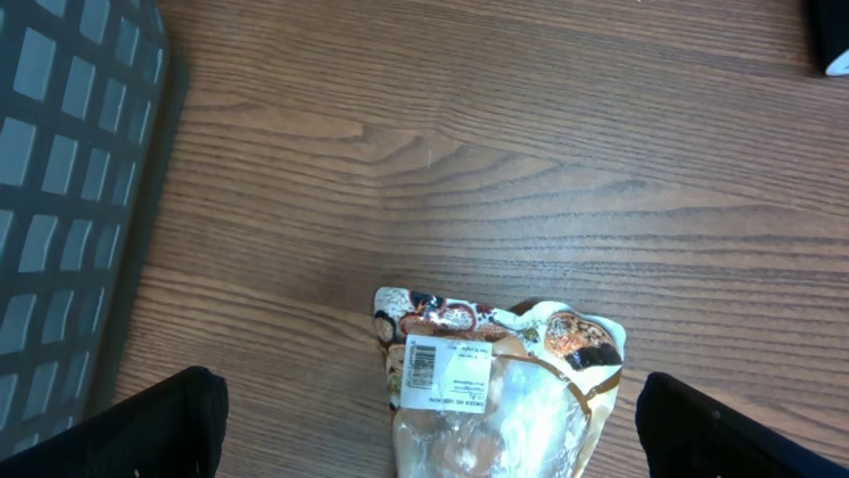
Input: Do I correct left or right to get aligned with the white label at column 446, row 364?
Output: right
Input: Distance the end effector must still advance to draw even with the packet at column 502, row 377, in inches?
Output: 4.6 in
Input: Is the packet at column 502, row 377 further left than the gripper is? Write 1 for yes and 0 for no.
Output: 0
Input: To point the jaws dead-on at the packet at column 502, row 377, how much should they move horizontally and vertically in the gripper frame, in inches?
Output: 1.7 in to the right / 4.2 in down
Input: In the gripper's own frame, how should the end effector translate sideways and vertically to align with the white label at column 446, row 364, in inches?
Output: 0.4 in to the right / 3.8 in down
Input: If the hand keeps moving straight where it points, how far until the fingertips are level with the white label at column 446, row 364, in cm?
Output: 11.6 cm
